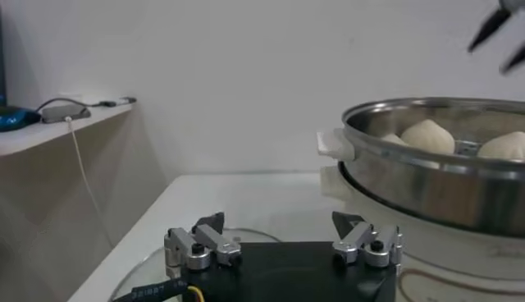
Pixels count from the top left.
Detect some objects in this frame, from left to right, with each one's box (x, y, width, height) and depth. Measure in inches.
1. metal steamer pot: [334, 98, 191, 140]; 9.4 in
2. white steamed bun: [381, 134, 27, 12]; 15.3 in
3. white steamed bun: [401, 119, 54, 35]; 15.6 in
4. white steamed bun: [477, 131, 48, 30]; 13.0 in

